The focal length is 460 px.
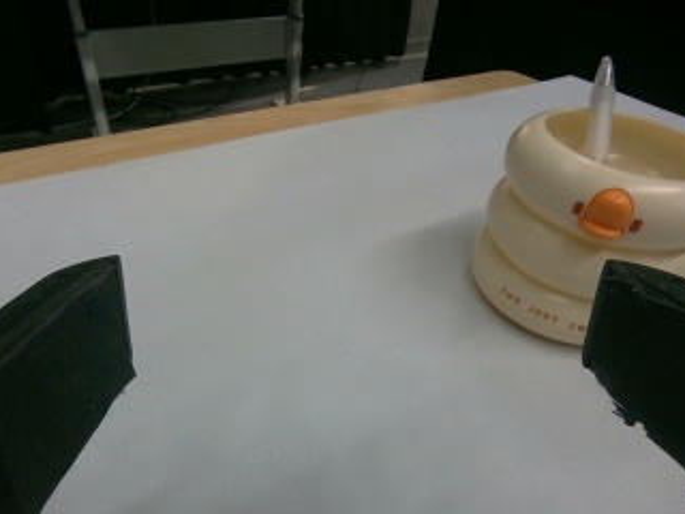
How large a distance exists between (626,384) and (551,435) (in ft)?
0.497

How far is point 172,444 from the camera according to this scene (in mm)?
189

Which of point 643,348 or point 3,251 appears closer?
point 643,348

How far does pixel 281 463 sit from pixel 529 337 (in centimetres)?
15.1

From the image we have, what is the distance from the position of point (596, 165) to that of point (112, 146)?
38.9 centimetres

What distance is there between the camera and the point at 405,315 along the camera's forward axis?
0.859 ft

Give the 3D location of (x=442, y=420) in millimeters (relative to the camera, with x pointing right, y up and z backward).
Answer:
(45, -74, -212)

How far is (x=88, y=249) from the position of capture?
0.903 feet

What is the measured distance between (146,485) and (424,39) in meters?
2.943

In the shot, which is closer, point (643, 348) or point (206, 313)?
point (643, 348)

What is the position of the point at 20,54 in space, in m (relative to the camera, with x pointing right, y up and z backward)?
(-0.945, 0.594, -1.287)

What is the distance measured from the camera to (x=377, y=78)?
2398 millimetres

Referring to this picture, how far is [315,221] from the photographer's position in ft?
1.057

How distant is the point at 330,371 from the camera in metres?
0.227

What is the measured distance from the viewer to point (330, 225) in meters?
0.319

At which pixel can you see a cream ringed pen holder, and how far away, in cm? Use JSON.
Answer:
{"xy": [602, 230], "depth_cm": 20.3}

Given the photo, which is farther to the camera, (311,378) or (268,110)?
(268,110)

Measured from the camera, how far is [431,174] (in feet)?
1.282
